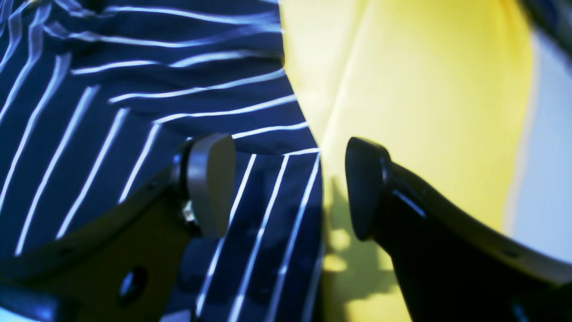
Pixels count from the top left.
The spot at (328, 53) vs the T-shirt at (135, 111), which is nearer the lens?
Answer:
The T-shirt at (135, 111).
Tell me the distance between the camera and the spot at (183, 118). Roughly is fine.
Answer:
204 mm or so.
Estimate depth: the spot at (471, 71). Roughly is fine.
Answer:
269 mm.
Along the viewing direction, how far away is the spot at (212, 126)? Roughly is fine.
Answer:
I'd say 207 mm.
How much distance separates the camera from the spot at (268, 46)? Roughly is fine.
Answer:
About 218 mm from the camera.
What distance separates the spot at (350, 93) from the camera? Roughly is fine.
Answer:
I'd say 235 mm.
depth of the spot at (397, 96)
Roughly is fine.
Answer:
I'd estimate 245 mm.
